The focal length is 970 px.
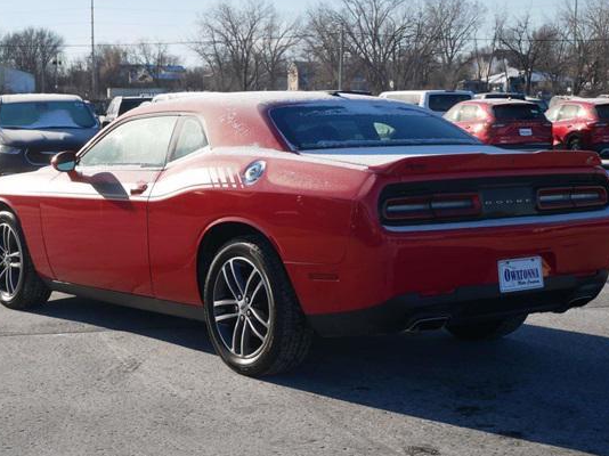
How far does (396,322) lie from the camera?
4520mm

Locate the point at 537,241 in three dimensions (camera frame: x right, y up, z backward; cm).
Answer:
(116, -7, -483)

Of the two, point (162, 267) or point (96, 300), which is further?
point (96, 300)

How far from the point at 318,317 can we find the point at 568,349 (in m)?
1.90

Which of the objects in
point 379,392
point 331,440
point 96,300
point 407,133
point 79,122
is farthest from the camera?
point 79,122

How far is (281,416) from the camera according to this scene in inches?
175

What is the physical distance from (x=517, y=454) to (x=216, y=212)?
6.76 ft

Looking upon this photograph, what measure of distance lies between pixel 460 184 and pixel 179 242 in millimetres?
1672

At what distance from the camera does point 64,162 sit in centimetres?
638

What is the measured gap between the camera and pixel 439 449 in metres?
4.01

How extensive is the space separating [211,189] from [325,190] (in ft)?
2.85

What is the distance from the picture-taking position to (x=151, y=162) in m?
5.87

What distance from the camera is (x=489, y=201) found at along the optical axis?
476cm

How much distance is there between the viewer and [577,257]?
5.03 m

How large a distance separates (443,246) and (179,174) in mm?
1738

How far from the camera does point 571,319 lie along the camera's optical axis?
6.65 m

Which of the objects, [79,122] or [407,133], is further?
[79,122]

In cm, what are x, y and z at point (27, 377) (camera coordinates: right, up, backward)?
(-148, -80, -515)

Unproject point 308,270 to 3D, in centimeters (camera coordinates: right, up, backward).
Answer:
(2, -21, -466)

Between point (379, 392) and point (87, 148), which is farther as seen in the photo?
point (87, 148)

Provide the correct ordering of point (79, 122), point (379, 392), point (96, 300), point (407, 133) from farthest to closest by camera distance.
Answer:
point (79, 122)
point (96, 300)
point (407, 133)
point (379, 392)

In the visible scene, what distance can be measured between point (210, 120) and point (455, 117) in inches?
700

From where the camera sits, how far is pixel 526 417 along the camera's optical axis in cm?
445
